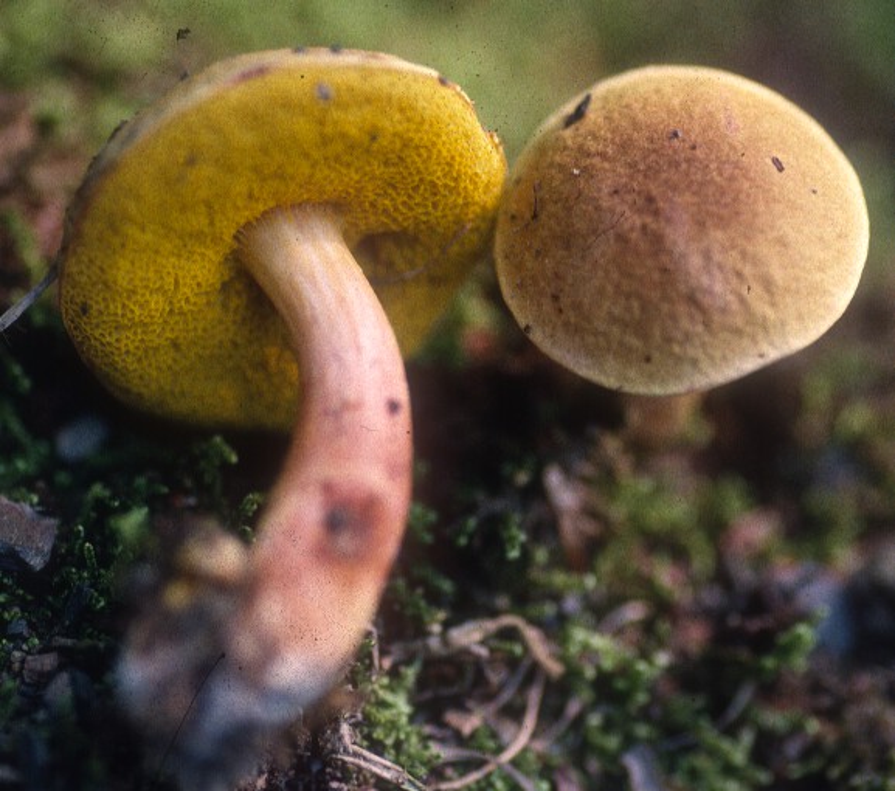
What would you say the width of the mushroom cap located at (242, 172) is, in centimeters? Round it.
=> approximately 5 cm
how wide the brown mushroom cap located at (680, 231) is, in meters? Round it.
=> approximately 0.04 m
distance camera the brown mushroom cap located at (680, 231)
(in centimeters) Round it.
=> approximately 13 cm
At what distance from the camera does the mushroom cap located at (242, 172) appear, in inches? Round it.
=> approximately 5 in
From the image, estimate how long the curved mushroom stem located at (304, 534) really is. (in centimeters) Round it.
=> approximately 6 cm
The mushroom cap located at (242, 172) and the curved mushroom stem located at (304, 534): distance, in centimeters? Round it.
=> approximately 4 cm
